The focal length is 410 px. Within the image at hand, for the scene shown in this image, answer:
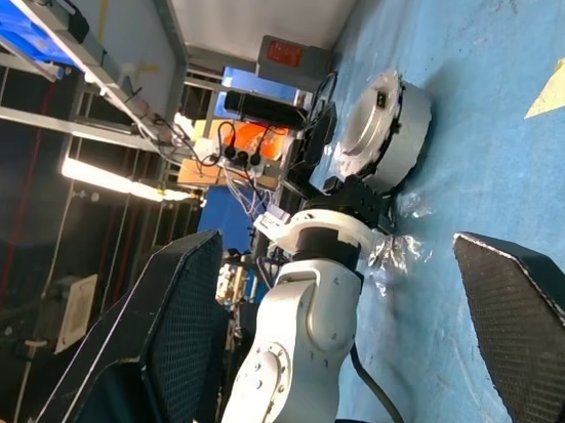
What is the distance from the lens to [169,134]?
1055 mm

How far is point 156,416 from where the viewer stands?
65 mm

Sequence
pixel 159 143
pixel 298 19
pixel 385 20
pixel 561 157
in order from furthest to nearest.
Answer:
pixel 159 143 > pixel 298 19 > pixel 385 20 > pixel 561 157

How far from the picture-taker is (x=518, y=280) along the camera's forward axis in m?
0.074

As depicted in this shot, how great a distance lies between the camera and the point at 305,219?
0.301 m

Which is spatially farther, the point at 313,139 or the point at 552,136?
the point at 313,139

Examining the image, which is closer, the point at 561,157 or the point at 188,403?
the point at 188,403

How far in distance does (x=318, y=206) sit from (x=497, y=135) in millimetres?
131

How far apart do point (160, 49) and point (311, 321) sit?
830 millimetres

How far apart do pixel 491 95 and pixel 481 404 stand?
163 millimetres

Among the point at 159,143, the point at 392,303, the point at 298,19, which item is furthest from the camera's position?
the point at 159,143

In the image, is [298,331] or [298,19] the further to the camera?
[298,19]

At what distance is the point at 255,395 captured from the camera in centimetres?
24.0

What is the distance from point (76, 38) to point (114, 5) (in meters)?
0.150

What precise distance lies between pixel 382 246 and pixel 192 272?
27.2 centimetres

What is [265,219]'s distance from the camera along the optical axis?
364 mm

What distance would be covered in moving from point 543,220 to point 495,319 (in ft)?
0.357

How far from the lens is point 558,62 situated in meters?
0.179

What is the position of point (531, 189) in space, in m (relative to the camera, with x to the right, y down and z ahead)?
(0.112, -0.010, 0.179)

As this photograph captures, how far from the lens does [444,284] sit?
231 mm

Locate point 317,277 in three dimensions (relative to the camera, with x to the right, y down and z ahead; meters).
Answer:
(0.023, 0.043, 0.263)

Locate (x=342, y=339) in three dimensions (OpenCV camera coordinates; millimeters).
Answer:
(38, 81, 257)

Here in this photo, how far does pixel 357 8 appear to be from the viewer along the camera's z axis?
70.6 cm
